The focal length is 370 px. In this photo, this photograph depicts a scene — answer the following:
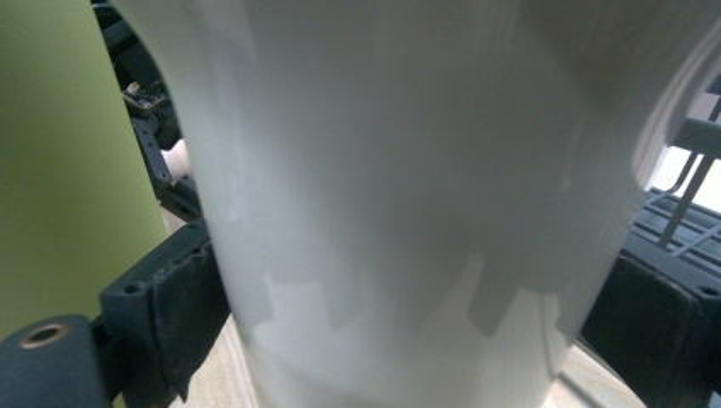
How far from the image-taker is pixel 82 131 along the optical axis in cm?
11.5

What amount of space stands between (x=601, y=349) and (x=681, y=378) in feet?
0.05

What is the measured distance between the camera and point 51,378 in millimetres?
50

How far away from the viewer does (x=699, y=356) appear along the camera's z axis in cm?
6.1

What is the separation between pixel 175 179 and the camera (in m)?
0.21

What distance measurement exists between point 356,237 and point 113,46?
22.2cm

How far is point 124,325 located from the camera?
0.06m

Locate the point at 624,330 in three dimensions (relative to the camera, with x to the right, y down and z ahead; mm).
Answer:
(51, 24, 71)

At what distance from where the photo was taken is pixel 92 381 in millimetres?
50

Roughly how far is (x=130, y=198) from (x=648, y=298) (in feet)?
0.51

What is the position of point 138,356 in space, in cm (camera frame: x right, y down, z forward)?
(-3.8, 2.7, 6.4)

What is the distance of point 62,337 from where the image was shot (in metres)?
0.06

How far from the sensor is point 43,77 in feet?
0.34

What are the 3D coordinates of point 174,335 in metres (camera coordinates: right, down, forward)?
(-0.034, 0.024, 0.067)

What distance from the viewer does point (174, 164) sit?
22.3cm
